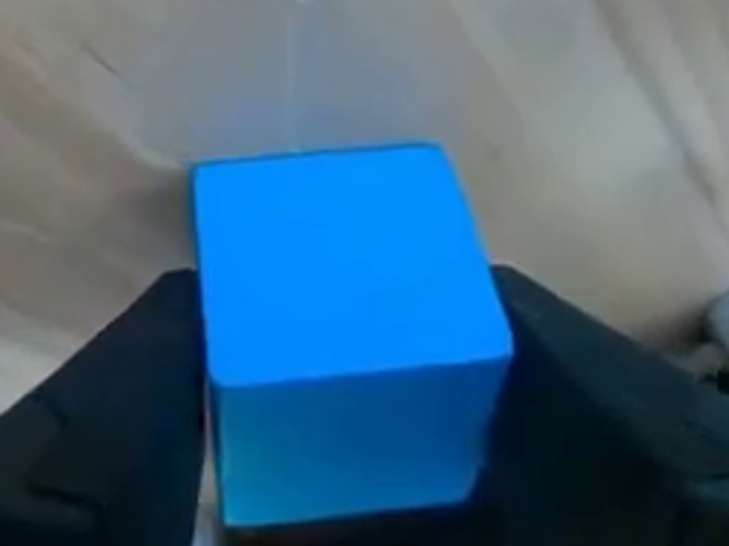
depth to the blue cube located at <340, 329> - 9.1 centimeters
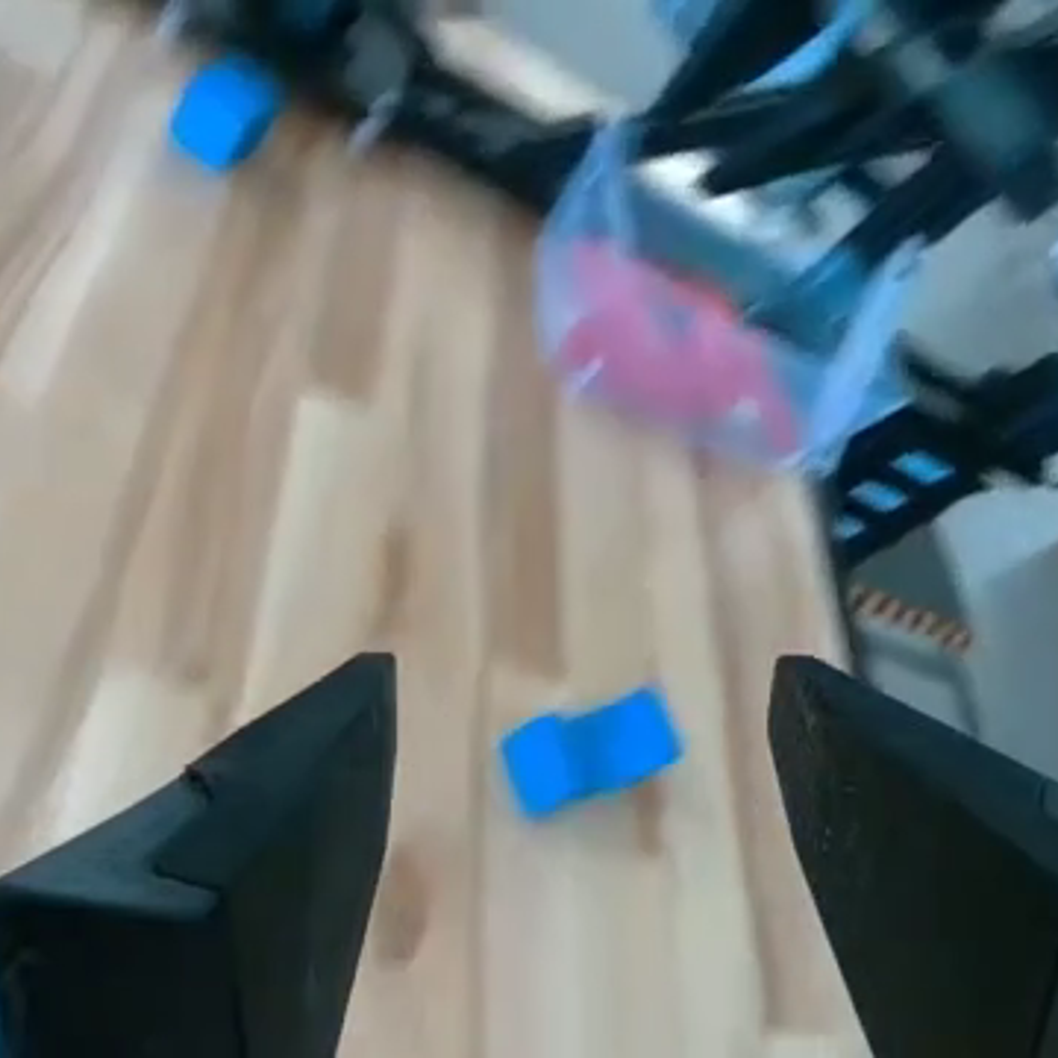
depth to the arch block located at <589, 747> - 35.6 centimeters
